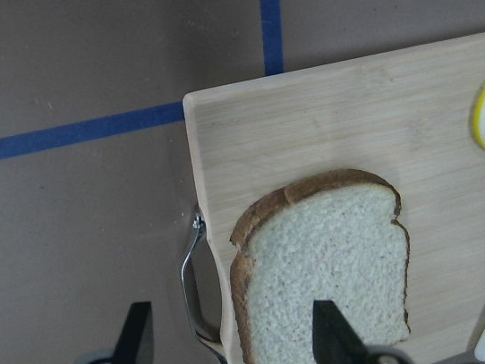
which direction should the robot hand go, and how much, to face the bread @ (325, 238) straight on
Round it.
6 centimeters right and 1 centimeter up should do it.
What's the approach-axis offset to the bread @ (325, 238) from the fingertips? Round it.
Close to 7 centimeters.
